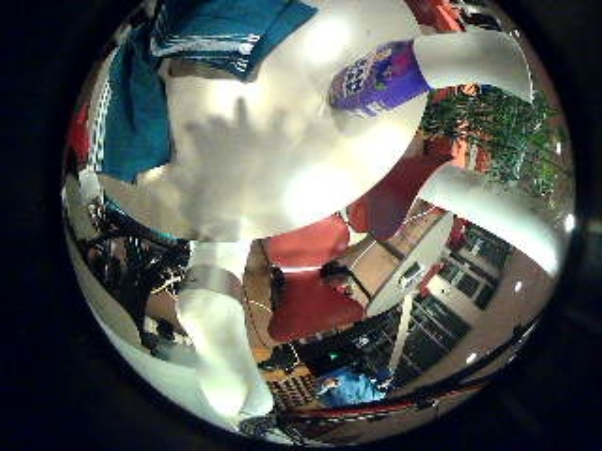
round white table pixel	x=283, y=151
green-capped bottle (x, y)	Not in this picture
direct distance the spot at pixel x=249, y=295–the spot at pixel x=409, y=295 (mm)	2803
